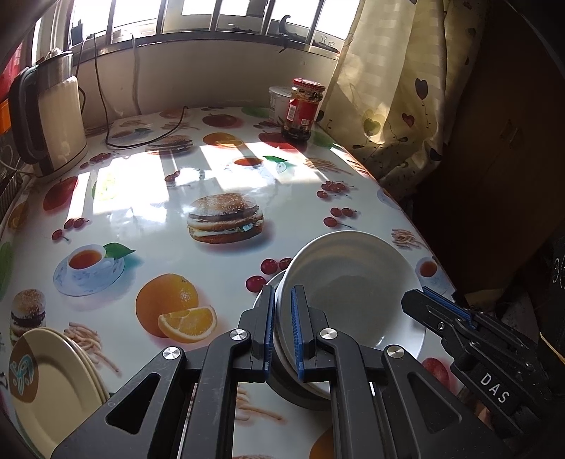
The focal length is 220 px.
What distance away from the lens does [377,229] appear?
304 millimetres

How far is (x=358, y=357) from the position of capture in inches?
2.52

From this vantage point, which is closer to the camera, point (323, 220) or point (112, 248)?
point (112, 248)

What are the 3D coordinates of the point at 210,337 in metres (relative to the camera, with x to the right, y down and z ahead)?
(-0.062, 0.088, 0.168)

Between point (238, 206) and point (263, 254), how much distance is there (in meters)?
0.08

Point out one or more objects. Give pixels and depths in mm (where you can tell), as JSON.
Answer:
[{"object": "white plate", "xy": [417, 340], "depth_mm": 119}, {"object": "red-labelled jar", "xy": [303, 109], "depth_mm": 373}, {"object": "curtain", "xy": [399, 88]}, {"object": "electric kettle", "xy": [53, 119]}, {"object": "table", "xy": [211, 169], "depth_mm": 311}, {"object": "white tub", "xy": [280, 102], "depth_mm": 423}]

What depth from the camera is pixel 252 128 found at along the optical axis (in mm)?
436

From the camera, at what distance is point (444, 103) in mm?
350

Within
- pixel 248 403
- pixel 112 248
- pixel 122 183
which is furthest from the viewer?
pixel 122 183

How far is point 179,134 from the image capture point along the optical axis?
370mm

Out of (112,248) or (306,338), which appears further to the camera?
(112,248)

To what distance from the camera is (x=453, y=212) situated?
73.7cm

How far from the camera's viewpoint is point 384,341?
139 mm

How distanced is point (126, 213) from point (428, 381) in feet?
1.03

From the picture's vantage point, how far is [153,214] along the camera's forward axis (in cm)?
23.5

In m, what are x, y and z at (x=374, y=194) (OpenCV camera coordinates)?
(0.169, -0.076, 0.362)

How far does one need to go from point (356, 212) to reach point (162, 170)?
307 millimetres
